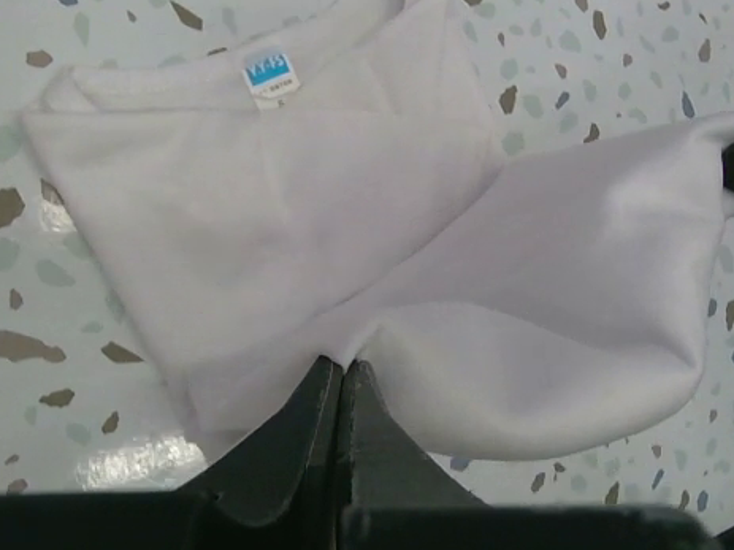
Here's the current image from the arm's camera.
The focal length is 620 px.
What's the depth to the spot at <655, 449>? 43.7 cm
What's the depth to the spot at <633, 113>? 43.9 cm
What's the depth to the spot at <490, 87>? 38.3 cm
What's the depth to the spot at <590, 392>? 16.6 cm
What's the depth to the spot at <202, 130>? 29.8 cm
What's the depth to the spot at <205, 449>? 29.7 cm
